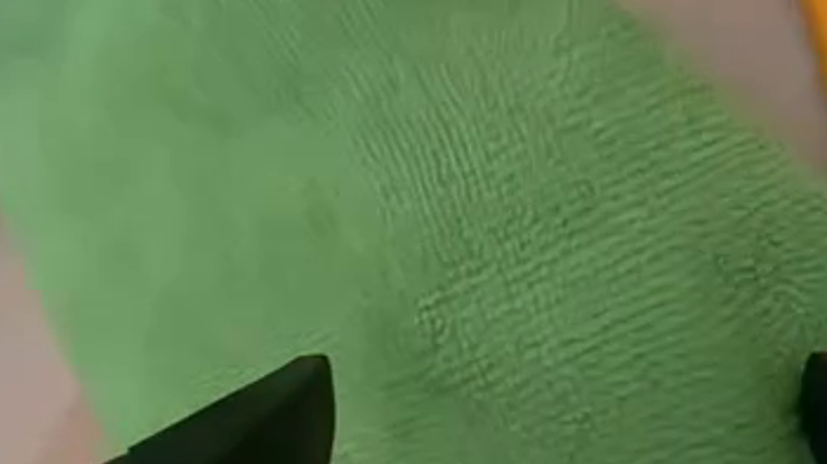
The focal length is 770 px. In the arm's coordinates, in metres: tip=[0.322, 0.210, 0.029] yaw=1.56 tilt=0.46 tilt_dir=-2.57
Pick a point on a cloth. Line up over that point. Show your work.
Cloth: at (514, 241)
Going straight down, the gripper lands at: (579, 392)
Gap right in the picture ≈ -0.010 m
Gap up in the picture ≈ 0.024 m
Picture right, in the arm's axes = (cos(yaw), sin(yaw)) = (cos(1.56), sin(1.56)) = (0.011, 1.000)
Picture up, in the arm's axes = (-sin(yaw), cos(yaw)) = (-1.000, 0.011)
Move = gap right × picture right + gap up × picture up = -0.010 × (0.011, 1.000) + 0.024 × (-1.000, 0.011) = (-0.024, -0.010) m
Goal = tip + move = (0.322, 0.210) + (-0.024, -0.010) = (0.298, 0.200) m
Length of the move = √((-0.024)² + (-0.010)²) = 0.026 m
Lined up before the move (within 0.02 m)? 0.026 ≥ 0.02, so no
